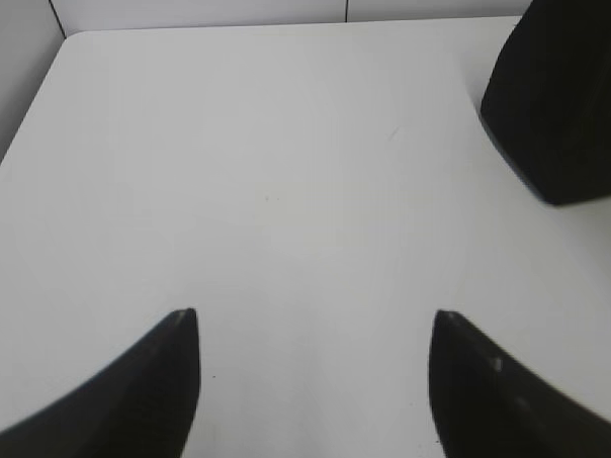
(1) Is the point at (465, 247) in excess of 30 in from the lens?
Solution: No.
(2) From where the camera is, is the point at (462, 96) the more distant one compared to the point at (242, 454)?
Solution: Yes.
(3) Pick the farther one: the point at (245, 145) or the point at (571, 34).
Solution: The point at (245, 145).
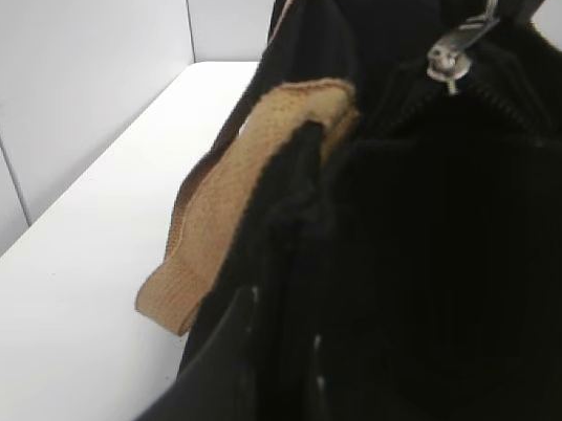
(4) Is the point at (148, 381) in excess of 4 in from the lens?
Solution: Yes.
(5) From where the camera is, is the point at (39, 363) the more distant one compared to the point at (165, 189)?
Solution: No.
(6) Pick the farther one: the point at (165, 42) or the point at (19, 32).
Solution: The point at (165, 42).
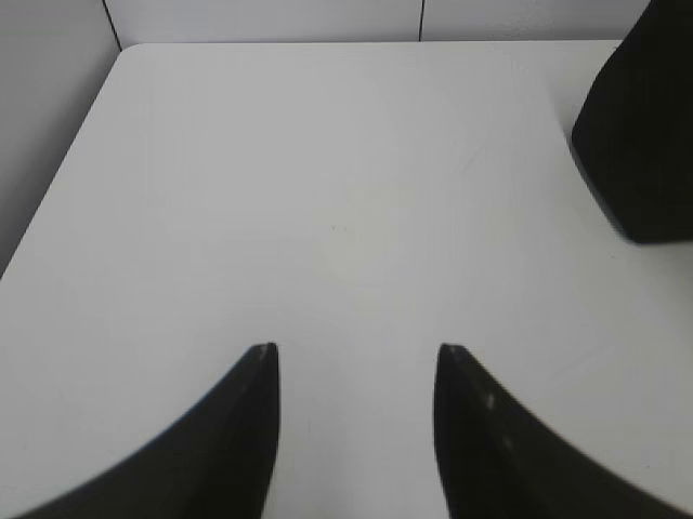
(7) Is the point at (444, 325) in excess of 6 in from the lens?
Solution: Yes.
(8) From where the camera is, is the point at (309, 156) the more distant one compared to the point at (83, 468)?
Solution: Yes.
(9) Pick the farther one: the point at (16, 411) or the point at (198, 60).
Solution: The point at (198, 60).
